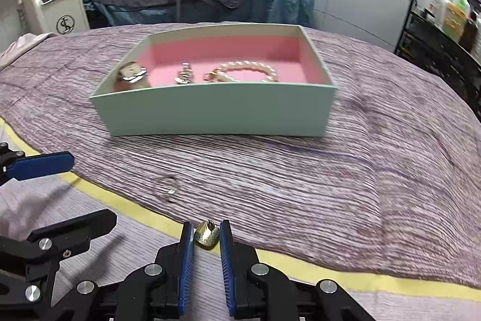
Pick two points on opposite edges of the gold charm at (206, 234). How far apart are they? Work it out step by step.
Real size ≈ 1.8 cm
Edges: (203, 248), (210, 219)
Size in the image = sqrt((210 - 203)^2 + (248 - 219)^2) = 30 px
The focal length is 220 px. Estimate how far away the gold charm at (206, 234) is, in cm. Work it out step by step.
Distance = focal length * real size / size in the image = 220 * 1.8 / 30 = 13.2 cm
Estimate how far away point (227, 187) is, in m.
0.149
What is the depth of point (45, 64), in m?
0.368
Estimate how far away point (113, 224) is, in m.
0.120
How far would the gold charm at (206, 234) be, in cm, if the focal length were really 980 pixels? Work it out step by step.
Distance = focal length * real size / size in the image = 980 * 1.8 / 30 = 58.8 cm
